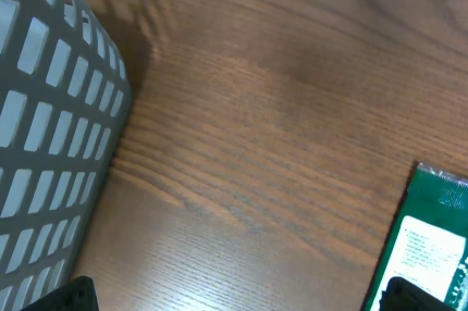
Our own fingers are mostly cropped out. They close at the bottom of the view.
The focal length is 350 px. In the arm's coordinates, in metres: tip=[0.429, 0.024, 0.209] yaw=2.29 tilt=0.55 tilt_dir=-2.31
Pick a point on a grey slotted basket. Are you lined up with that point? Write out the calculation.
Grey slotted basket: at (9, 95)
Where the gripper would land: (252, 231)
Offset right in the picture: about -0.104 m
Offset up in the picture: about 0.072 m
Picture right, in the arm's axes = (cos(yaw), sin(yaw)) = (cos(2.29), sin(2.29)) = (-0.659, 0.752)
Picture up, in the arm's axes = (-sin(yaw), cos(yaw)) = (-0.752, -0.659)
Move = offset right * picture right + offset up * picture up = -0.104 * (-0.659, 0.752) + 0.072 * (-0.752, -0.659) = (0.014, -0.126) m
Goal = tip + move = (0.429, 0.024) + (0.014, -0.126) = (0.443, -0.102) m
Length of the move = sqrt(0.014^2 + (-0.126)^2) = 0.127 m
Lined up (within 0.02 m)? 0.127 >= 0.02, so no
